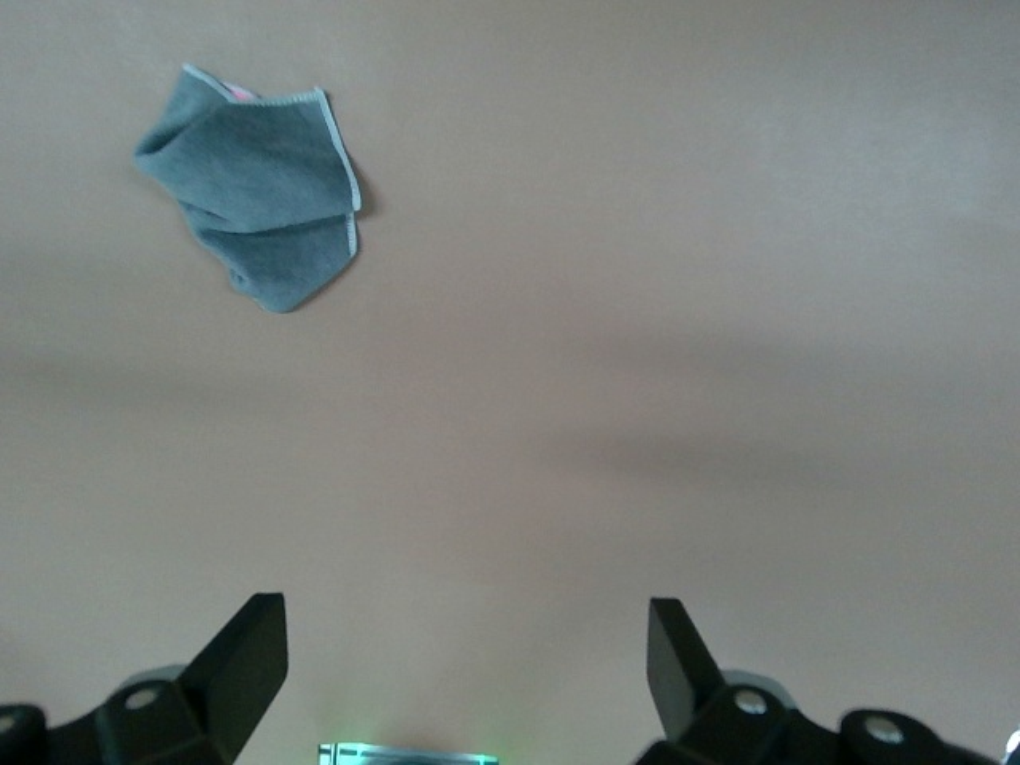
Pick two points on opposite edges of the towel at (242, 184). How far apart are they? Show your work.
Actual size ≈ 14.2 cm
Edge pixels: (190, 227), (331, 115)
Apparent size = √((331 - 190)² + (227 - 115)²) = 180 px
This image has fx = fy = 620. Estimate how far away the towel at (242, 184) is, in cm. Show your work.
Distance from the camera = focal length · actual size / apparent size = 620 · 14.2 / 180 = 48.9 cm
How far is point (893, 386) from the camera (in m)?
0.56
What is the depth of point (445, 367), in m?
0.54
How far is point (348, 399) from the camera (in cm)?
54.2
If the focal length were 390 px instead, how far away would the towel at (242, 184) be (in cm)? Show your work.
Distance from the camera = focal length · actual size / apparent size = 390 · 14.2 / 180 = 30.8 cm
